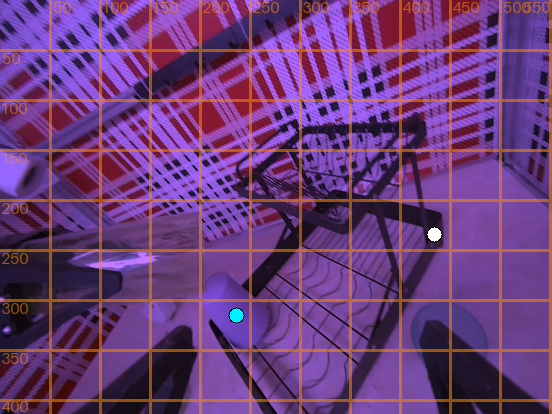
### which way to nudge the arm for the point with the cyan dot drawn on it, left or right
left

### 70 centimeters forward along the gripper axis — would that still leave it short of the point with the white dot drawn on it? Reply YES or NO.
NO

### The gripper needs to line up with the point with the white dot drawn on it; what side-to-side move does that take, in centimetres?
right by 22.6

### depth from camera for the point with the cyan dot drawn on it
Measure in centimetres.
41.0

